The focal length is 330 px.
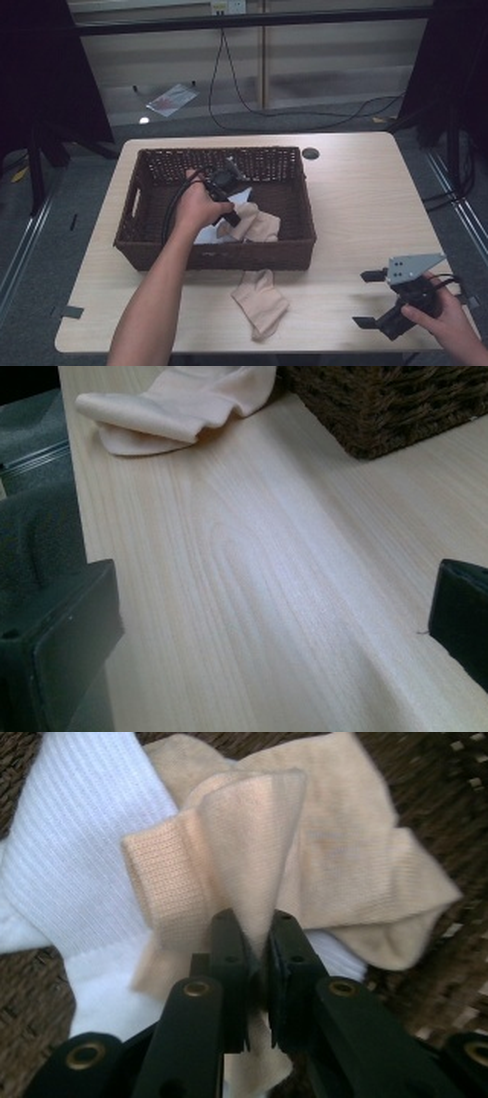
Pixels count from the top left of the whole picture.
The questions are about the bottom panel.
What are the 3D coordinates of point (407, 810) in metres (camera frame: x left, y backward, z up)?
(-0.085, -0.179, 0.055)

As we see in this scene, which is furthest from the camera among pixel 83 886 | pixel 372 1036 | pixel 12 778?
pixel 12 778

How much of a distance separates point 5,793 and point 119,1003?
103 millimetres

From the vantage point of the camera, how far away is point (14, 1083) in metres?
0.133

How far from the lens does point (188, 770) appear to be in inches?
4.34

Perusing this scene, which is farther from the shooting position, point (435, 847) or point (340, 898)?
point (435, 847)

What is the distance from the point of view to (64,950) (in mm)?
124

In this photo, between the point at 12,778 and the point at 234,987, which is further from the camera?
the point at 12,778

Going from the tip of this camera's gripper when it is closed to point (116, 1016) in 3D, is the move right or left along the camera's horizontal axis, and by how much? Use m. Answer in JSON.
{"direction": "left", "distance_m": 0.045}

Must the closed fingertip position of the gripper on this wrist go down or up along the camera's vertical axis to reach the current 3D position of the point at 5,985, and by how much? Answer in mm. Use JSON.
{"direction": "down", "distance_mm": 23}

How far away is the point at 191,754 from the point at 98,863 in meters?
0.050

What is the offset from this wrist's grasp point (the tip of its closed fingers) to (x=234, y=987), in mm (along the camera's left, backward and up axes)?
(4, 37, -9)

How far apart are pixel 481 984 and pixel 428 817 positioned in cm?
9.0

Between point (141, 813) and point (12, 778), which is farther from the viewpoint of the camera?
point (12, 778)

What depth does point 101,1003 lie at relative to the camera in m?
0.117

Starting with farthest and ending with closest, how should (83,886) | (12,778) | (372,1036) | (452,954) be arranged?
(452,954), (12,778), (83,886), (372,1036)

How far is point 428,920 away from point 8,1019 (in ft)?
0.642

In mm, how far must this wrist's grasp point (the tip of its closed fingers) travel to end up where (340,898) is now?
53

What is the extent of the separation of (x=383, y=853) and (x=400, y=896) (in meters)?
0.020

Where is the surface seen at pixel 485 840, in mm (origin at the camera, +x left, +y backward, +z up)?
(-131, -189, 40)

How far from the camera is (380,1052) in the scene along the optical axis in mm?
54

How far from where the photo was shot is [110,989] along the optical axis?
0.121m

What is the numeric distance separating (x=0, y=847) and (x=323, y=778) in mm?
133

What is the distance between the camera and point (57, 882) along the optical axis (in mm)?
111

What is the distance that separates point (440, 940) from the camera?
180 millimetres

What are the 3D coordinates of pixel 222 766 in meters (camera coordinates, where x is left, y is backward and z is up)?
(0.008, -0.114, 0.051)

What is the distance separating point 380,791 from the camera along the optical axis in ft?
0.478
